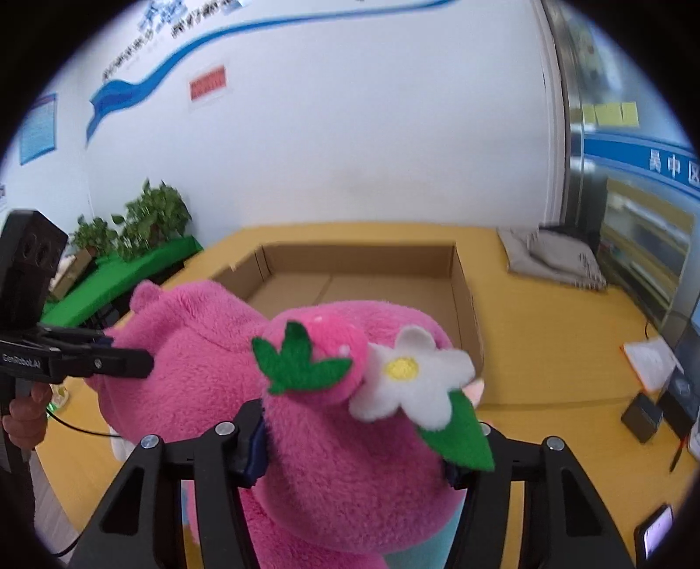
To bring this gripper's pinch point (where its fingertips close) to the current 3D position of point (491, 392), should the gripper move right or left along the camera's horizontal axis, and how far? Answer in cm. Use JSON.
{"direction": "right", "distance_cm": 18.3}

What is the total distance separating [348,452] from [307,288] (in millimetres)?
515

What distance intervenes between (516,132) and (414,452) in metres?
1.034

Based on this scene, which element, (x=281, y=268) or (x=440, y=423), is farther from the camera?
(x=281, y=268)

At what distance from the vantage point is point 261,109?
2.695 feet

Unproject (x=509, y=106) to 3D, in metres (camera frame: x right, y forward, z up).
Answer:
(0.543, 0.619, 0.678)

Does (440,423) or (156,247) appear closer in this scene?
(440,423)

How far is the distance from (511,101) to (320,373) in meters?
1.054

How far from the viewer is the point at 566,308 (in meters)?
0.434

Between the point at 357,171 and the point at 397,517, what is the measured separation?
3.276 feet

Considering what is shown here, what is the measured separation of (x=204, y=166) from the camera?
3.281 feet

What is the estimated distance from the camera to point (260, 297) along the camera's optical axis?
1.810ft

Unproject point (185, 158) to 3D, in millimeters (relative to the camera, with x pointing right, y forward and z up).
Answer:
(-809, 992, 705)

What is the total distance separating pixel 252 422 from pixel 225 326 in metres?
0.093

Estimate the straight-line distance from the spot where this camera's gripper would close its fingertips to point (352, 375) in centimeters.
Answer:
6.7

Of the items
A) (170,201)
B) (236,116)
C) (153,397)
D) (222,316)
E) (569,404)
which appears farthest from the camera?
(170,201)

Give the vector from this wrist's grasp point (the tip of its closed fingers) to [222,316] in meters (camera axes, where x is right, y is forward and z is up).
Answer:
(-0.082, 0.026, 0.028)

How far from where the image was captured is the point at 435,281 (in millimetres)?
549

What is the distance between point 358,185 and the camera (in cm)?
92.9

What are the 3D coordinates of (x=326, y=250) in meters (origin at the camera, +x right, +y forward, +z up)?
(-0.055, 0.586, 0.117)

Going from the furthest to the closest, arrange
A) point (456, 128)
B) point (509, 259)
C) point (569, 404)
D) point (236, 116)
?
1. point (236, 116)
2. point (456, 128)
3. point (509, 259)
4. point (569, 404)

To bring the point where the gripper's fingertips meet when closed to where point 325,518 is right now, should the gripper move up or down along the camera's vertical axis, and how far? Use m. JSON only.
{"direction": "down", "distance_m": 0.031}

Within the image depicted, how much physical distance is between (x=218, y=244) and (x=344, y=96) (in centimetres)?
74.4

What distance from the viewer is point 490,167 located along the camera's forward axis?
768 millimetres

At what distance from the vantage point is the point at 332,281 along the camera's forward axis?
0.588m

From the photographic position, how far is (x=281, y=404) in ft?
0.257

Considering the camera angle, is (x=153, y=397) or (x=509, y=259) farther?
(x=509, y=259)
